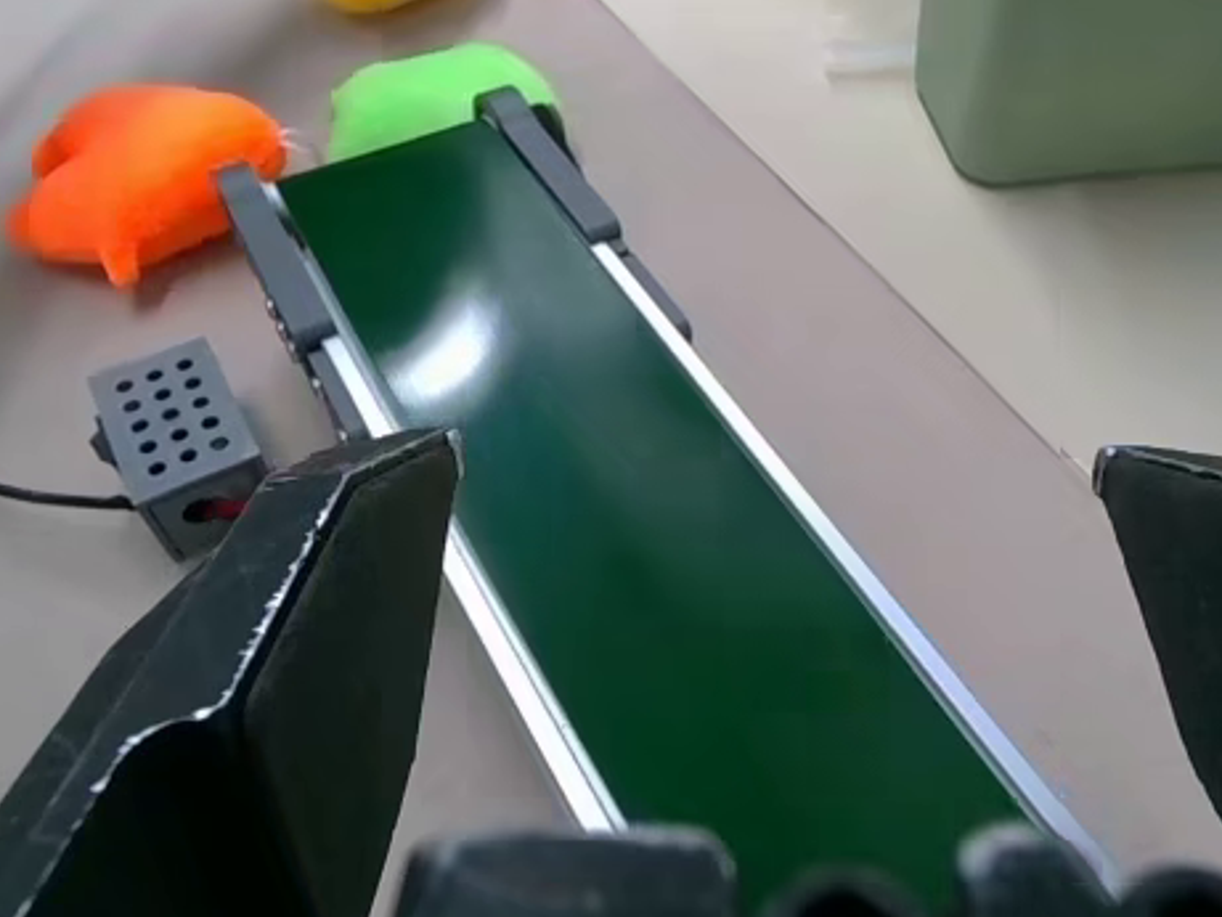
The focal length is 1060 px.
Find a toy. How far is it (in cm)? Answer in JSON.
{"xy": [123, 197], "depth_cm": 38.5}
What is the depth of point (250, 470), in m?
0.325
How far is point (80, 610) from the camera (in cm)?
31.5
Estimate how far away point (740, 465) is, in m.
0.287
